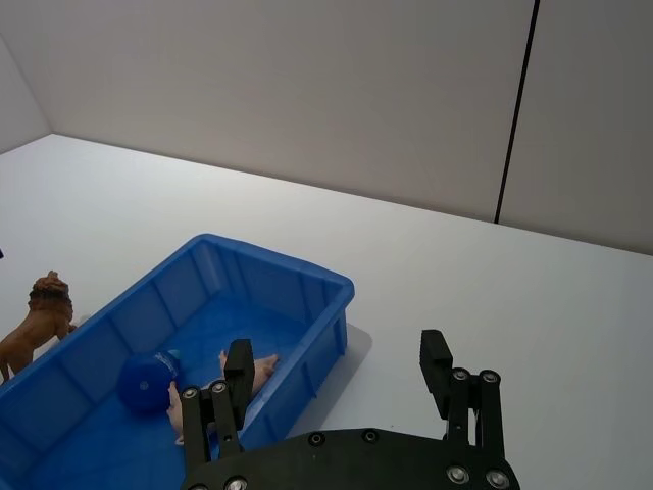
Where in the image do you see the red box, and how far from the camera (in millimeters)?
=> not in the image
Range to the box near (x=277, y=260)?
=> 358 mm
